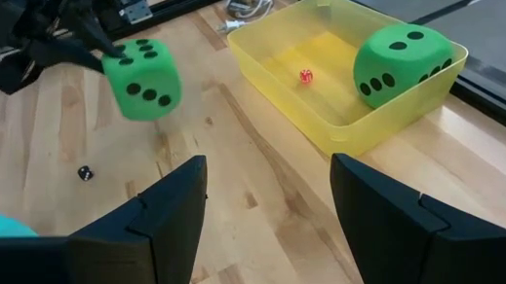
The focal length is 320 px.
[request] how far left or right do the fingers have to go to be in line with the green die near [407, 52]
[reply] right 15.7 centimetres
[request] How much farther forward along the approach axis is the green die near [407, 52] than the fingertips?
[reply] 24.1 centimetres
